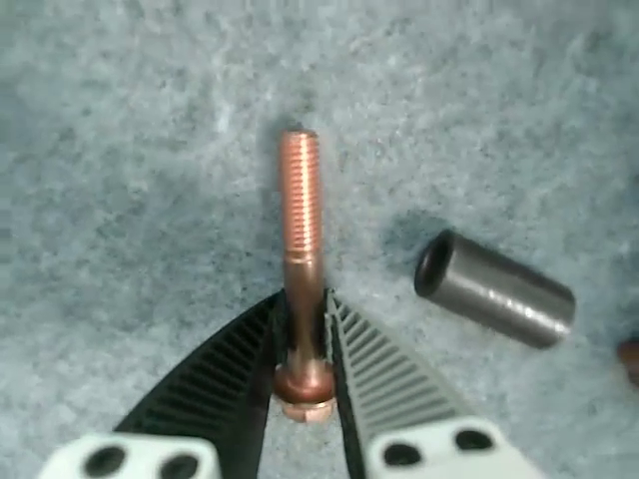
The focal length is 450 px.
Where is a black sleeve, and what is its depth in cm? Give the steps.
Location: (494, 289)
Endpoints: (480, 324), (511, 258)
Span in pixels = √((511 - 480)² + (324 - 258)²) = 73 px
Actual span ≈ 1.7 cm
Depth = focal length × actual span / span in pixels = 450 × 1.7 / 73 = 10.5 cm
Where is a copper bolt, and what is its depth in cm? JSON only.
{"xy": [300, 210], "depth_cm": 10.4}
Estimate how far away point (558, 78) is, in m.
0.100
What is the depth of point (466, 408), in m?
0.084
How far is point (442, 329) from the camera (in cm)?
12.6
